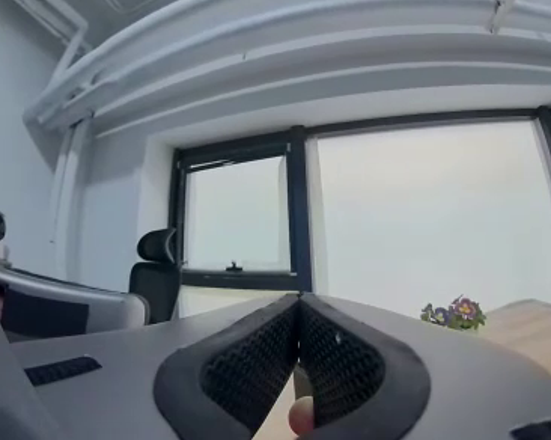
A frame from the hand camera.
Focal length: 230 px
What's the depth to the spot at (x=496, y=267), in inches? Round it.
37 in.

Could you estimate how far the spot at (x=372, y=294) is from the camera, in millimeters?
1157 mm.

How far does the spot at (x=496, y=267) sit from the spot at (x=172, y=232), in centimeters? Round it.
171 cm.

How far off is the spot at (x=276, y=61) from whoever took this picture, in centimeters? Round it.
101 cm.

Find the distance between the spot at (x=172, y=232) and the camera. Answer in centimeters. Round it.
105 cm.

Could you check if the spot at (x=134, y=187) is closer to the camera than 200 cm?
Yes.

